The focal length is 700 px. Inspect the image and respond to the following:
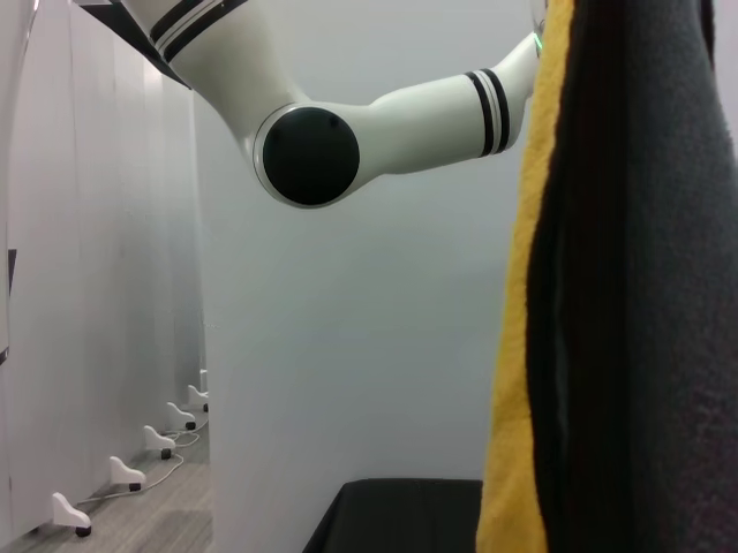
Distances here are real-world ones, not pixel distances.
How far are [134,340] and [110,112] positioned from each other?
91.9 cm

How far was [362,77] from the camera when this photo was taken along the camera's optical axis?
71.6 cm

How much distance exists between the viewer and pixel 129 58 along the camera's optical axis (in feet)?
9.505

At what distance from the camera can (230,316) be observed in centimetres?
75.3

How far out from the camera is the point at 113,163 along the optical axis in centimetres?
274.7

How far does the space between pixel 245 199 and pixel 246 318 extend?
127 millimetres

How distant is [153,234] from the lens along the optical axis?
3.096 meters

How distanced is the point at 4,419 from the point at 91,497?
0.591 metres

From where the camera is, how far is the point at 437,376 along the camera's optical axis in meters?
0.737

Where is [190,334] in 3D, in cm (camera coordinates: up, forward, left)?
(-28.3, 351.5, 93.3)

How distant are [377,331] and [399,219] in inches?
4.75

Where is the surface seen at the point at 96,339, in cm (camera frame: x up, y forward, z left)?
(-22.6, 260.5, 103.8)

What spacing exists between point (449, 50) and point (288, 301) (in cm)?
30.7

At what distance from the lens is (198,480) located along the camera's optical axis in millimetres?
2688

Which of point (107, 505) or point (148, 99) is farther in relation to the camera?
point (148, 99)

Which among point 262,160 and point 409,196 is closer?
point 262,160

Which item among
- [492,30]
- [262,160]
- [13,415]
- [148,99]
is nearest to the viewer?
[262,160]

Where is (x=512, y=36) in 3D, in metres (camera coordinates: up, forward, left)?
(0.241, 0.698, -0.135)

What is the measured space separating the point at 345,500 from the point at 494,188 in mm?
352

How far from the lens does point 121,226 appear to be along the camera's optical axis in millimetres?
2806

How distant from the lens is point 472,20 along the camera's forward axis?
2.298 feet

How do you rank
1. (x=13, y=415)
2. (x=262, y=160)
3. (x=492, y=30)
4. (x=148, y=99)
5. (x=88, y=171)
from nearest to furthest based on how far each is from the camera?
(x=262, y=160)
(x=492, y=30)
(x=13, y=415)
(x=88, y=171)
(x=148, y=99)
